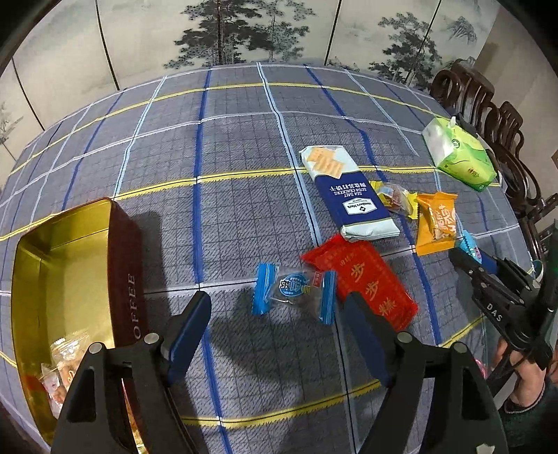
In the actual world, pixel [102, 173] is how far from pixel [295, 142]?
A) 25.8 centimetres
B) 16.0 centimetres
Answer:
A)
How far apart, point to point, are pixel [242, 243] and pixel [352, 364]?
A) 21.1 centimetres
B) 32.5 centimetres
C) 13.7 centimetres
Answer:
C)
How far from the camera would you say pixel [352, 364] is?
A) 27.4 centimetres
B) 14.5 centimetres
Answer:
B)
